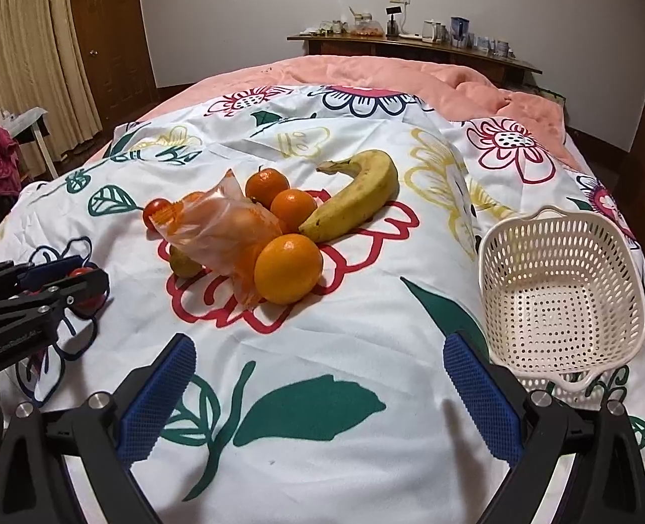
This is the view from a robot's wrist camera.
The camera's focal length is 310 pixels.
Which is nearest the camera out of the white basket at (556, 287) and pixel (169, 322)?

Pixel (169, 322)

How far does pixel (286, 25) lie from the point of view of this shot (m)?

2.313 m

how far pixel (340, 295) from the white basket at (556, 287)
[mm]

264 mm

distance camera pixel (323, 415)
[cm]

11.9 cm

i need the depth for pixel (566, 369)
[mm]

215 mm

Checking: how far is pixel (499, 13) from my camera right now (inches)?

63.4 in

